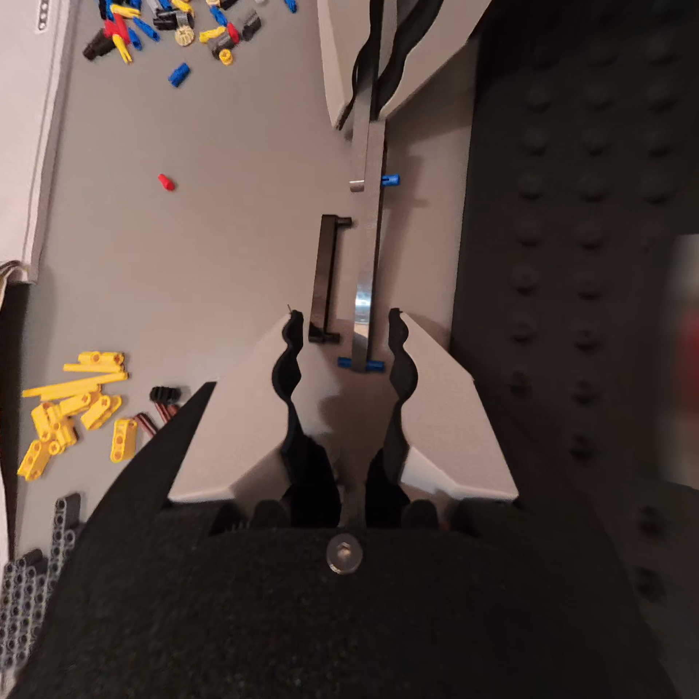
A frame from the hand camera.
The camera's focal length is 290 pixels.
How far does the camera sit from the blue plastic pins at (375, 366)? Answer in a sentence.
The blue plastic pins at (375, 366) appear at a camera distance of 14.7 centimetres.

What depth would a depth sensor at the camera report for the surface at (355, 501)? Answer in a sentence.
From the viewpoint of this photo, the surface at (355, 501) is 14.6 centimetres away.

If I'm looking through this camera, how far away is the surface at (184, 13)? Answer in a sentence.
As far as I can tell, the surface at (184, 13) is 19.3 centimetres from the camera.

